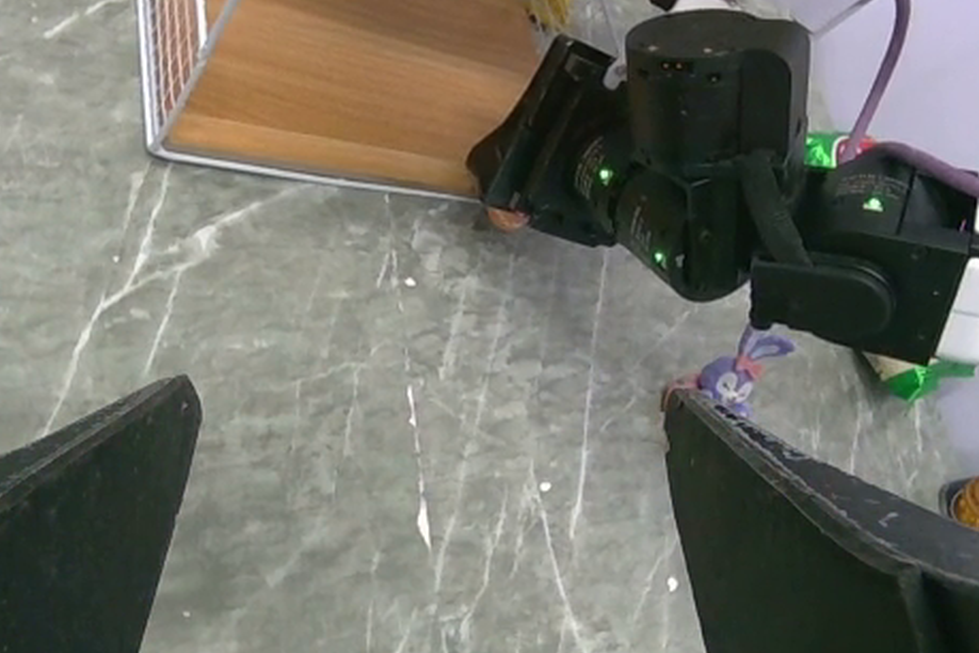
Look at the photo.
- Measured only along the gripper's pointing direction, how far away from the fingertips is the small purple bunny (cm)? Tell me briefly.
- Close to 23.3 cm.
- left or right of the gripper, the small purple bunny? Tell me briefly.
- Easy: right.
